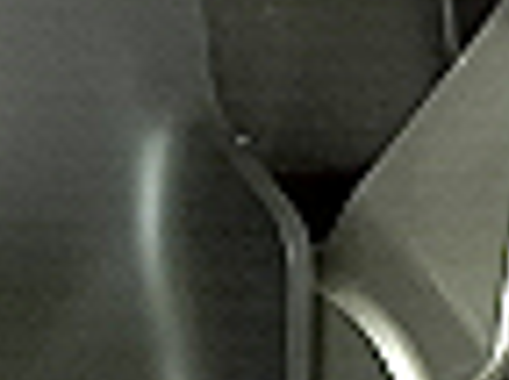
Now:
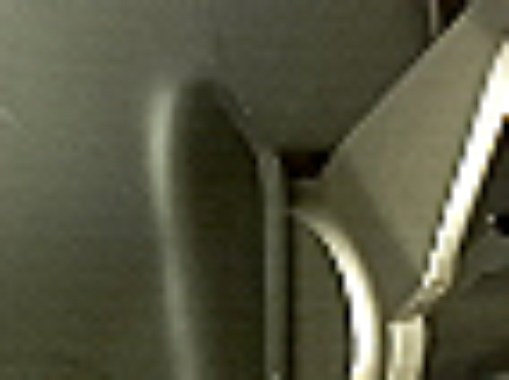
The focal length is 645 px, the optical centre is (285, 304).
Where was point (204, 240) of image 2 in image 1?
[206, 320]
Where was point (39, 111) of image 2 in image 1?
out of view
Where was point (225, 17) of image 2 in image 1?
[207, 19]
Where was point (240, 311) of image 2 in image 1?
out of view
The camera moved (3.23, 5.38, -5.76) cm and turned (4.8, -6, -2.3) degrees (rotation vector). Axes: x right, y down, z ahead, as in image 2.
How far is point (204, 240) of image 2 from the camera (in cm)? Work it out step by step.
Match in image 1: (206, 320)
Lens distortion: small
With the camera's turn undone = (206, 320) rotated by (-4.8, 6, 2.3) degrees = (272, 372)
Shift in y = 372 - 240 = 132 px
Pixels from centre = 372 - 304 = 68 px
Depth = (focal length × move down - pixels from centre × move ahead) / shift = (645 × 5.38 - 68 × (-5.76)) / 132 = (3470.1 - (-391.68)) / 132 = 3861.78 / 132 = 29.3 cm
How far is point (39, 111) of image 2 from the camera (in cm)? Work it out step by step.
Match in image 1: out of view, so can't triangulate
Estimated depth ≈ 26.2 cm
